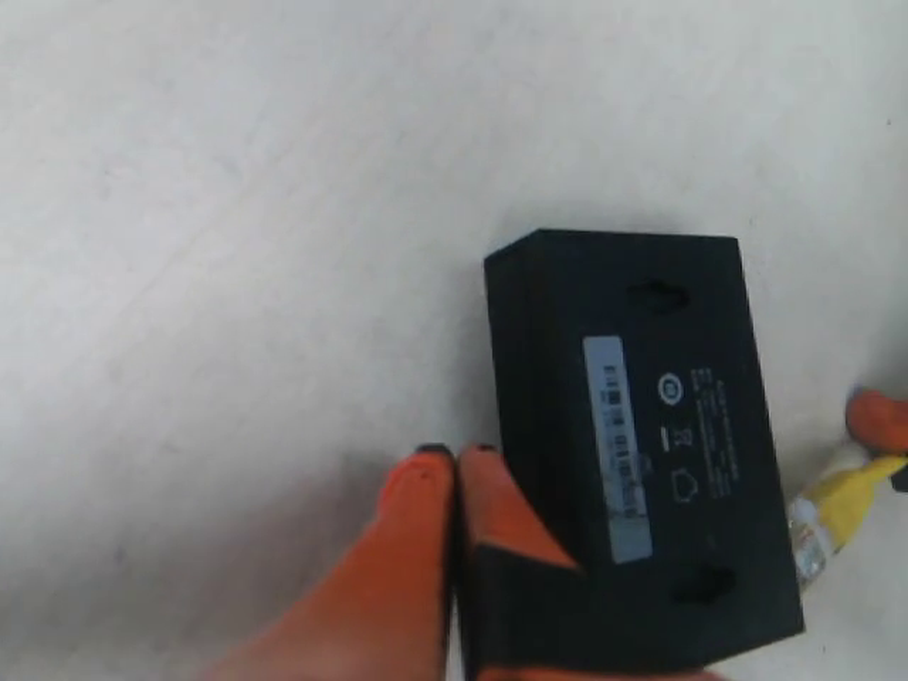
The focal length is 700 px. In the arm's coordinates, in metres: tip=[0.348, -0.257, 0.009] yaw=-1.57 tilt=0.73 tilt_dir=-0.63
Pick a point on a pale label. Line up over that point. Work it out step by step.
Pale label: at (619, 447)
Spot straight below the gripper: (432, 492)
Offset right in the picture: about 0.022 m
Offset up in the picture: about 0.008 m
Picture right, in the arm's axes = (cos(yaw), sin(yaw)) = (cos(-1.57), sin(-1.57)) = (0.001, -1.000)
Picture up, in the arm's axes = (-sin(yaw), cos(yaw)) = (1.000, 0.001)
Move = offset right * picture right + offset up * picture up = 0.022 * (0.001, -1.000) + 0.008 * (1.000, 0.001) = (0.008, -0.022) m
Target = tip + move = (0.348, -0.257) + (0.008, -0.022) = (0.356, -0.279) m
Length of the move = sqrt(0.008^2 + (-0.022)^2) = 0.023 m
Already lined up (within 0.02 m)? 0.023 >= 0.02, so no
